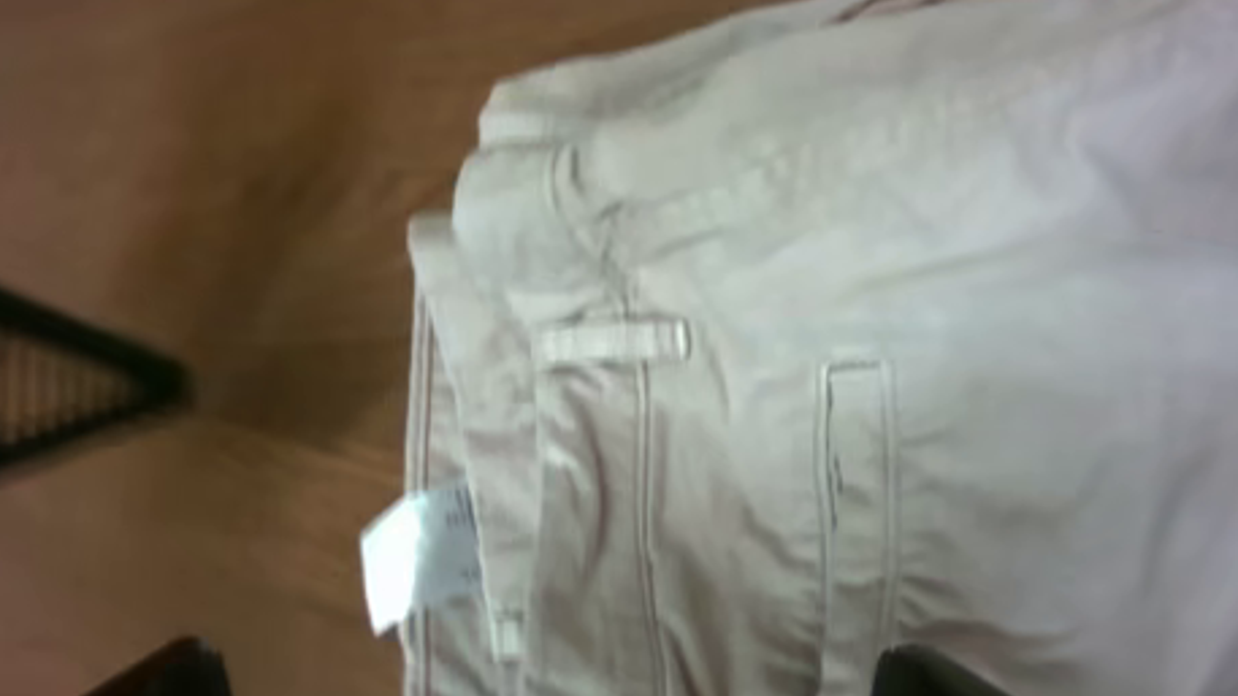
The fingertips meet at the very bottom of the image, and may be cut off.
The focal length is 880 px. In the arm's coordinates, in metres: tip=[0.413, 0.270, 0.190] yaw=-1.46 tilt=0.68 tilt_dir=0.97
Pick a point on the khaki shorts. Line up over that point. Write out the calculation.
Khaki shorts: at (919, 266)
Spot straight below the gripper: (887, 490)
Offset right in the picture ≈ 0.008 m
Offset up in the picture ≈ 0.063 m
Picture right, in the arm's axes = (cos(yaw), sin(yaw)) = (cos(-1.46), sin(-1.46)) = (0.111, -0.994)
Picture up, in the arm's axes = (-sin(yaw), cos(yaw)) = (0.994, 0.111)
Move = offset right * picture right + offset up * picture up = 0.008 * (0.111, -0.994) + 0.063 * (0.994, 0.111) = (0.064, -0.001) m
Goal = tip + move = (0.413, 0.270) + (0.064, -0.001) = (0.477, 0.269) m
Length of the move = sqrt(0.064^2 + (-0.001)^2) = 0.064 m
Already lined up (within 0.02 m)? 0.064 >= 0.02, so no
